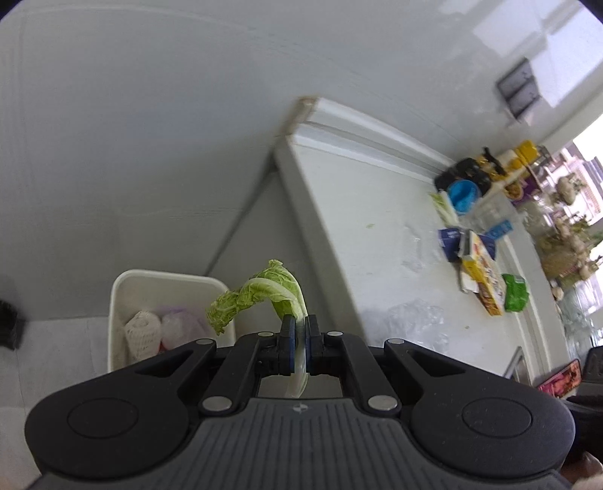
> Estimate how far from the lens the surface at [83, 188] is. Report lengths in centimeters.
The depth is 25.5 centimeters.
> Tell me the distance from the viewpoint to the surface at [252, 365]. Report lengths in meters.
Roughly 0.079 meters.
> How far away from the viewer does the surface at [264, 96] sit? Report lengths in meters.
It's roughly 0.256 meters from the lens.
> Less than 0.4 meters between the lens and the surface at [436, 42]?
yes
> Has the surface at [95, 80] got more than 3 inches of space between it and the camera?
yes
